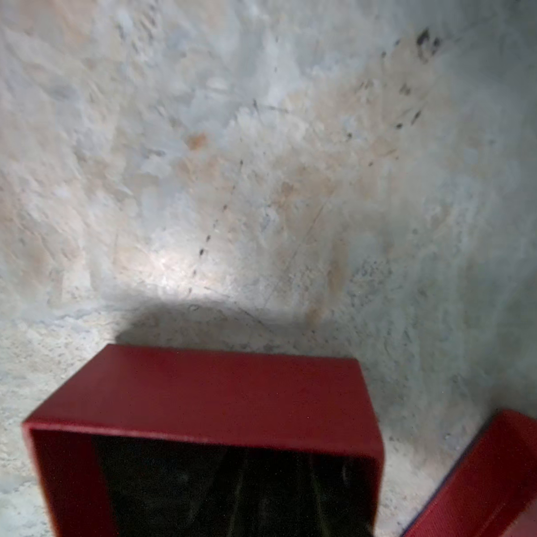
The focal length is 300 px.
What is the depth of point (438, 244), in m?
0.080
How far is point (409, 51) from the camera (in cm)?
6.7
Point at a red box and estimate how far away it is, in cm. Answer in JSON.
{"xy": [291, 403], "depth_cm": 7.5}
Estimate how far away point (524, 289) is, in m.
0.081
